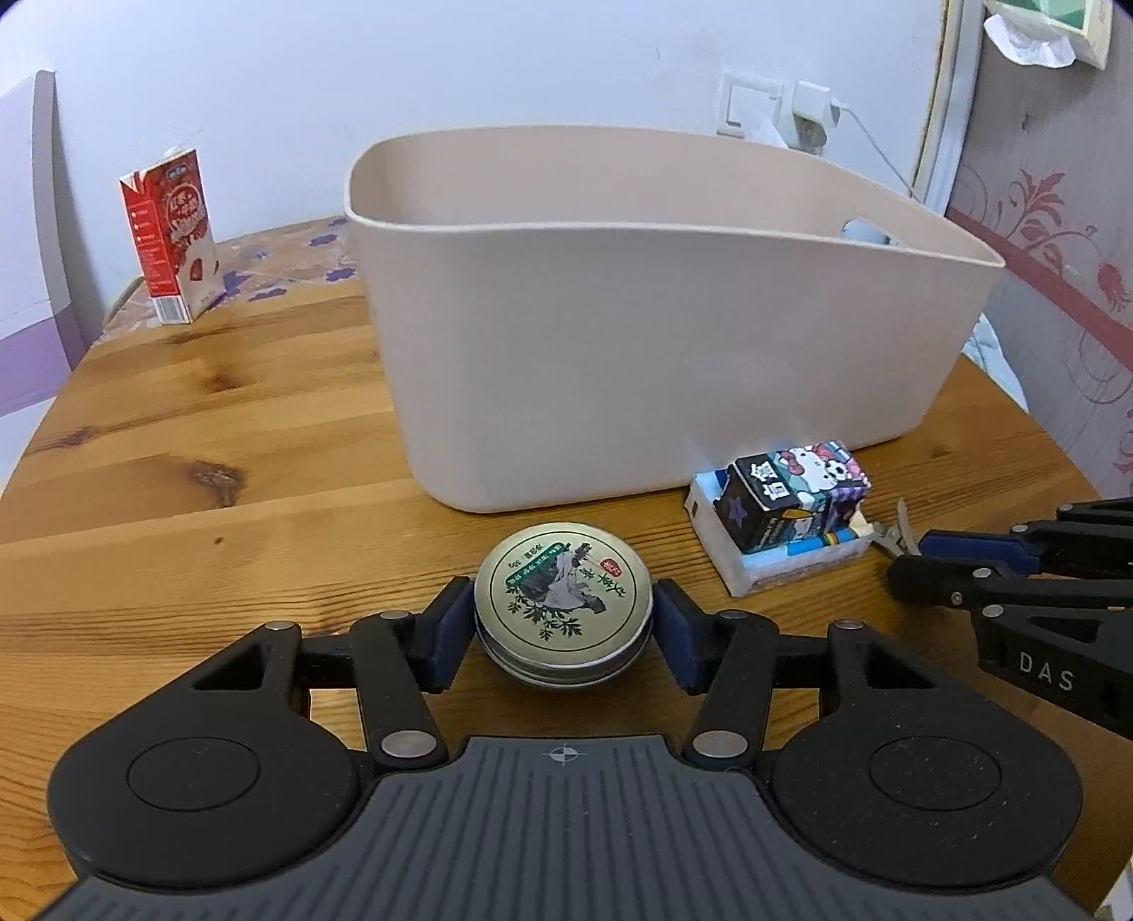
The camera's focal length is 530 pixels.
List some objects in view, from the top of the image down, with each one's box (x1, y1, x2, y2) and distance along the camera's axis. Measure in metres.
white wall switch: [717, 72, 784, 140], 0.508 m
white power adapter: [792, 81, 841, 153], 0.486 m
beige plastic bin: [346, 127, 1003, 512], 0.133 m
red milk carton: [120, 149, 224, 323], 0.260 m
tissue box: [714, 441, 870, 553], 0.156 m
tissue box: [685, 470, 872, 597], 0.170 m

